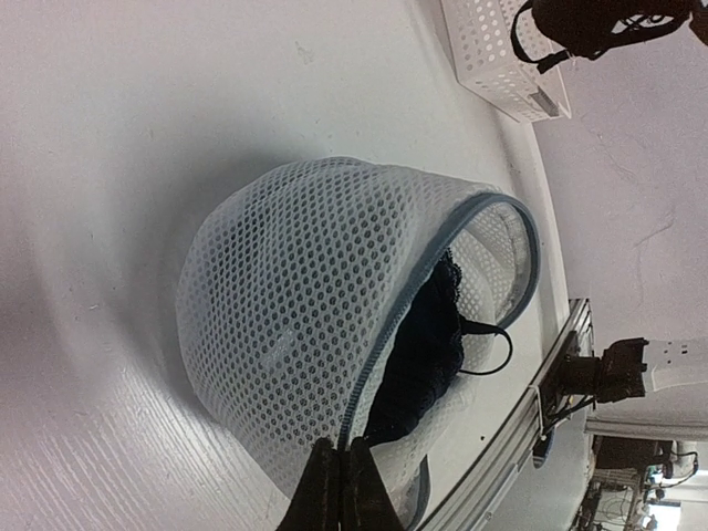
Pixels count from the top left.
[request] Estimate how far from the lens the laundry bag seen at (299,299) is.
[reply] 4.4 inches.
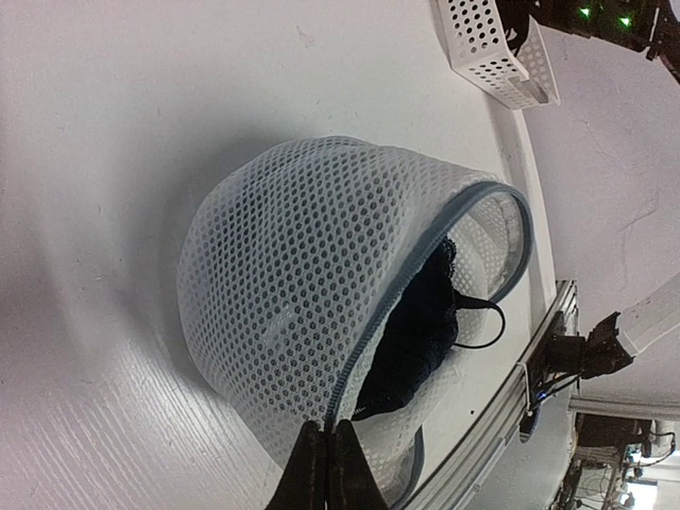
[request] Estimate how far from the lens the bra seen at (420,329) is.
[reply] 7.3 inches.
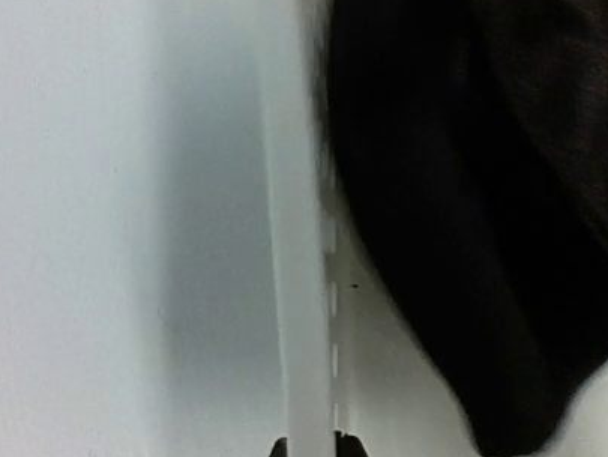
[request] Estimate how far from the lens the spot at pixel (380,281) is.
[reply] 5.5 inches.
